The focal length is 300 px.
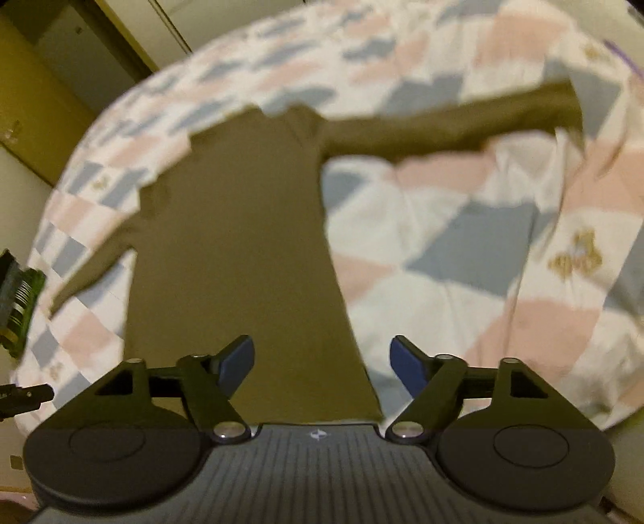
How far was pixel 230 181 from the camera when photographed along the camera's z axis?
0.48m

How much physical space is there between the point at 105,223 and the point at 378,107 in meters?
0.68

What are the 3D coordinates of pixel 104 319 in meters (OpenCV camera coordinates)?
(-0.416, 0.085, 0.467)

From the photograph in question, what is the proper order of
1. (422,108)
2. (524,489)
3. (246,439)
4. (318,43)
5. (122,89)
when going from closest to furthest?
1. (524,489)
2. (246,439)
3. (422,108)
4. (318,43)
5. (122,89)

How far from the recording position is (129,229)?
535 mm

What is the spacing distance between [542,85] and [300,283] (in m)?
0.43

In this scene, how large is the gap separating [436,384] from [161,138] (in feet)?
2.77

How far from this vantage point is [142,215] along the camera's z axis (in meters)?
0.54

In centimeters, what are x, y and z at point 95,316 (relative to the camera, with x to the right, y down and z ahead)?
(-45.1, 8.4, 47.9)

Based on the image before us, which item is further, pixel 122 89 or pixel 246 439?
pixel 122 89

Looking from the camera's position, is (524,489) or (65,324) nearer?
(524,489)

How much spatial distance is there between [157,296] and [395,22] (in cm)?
78.4

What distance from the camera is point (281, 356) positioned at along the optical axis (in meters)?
0.31

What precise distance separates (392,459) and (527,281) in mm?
307

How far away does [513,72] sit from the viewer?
0.968 feet

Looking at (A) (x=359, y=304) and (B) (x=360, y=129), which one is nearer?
(A) (x=359, y=304)

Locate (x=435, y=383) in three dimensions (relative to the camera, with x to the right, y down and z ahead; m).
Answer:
(0.032, 0.031, 0.077)

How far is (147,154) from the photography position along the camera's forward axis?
0.66 metres

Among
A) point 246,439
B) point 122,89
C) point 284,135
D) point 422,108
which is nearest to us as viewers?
point 246,439

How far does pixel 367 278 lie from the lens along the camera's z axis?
336mm

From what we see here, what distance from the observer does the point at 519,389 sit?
0.07 meters

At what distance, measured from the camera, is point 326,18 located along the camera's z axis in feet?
2.30

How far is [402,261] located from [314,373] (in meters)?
0.16
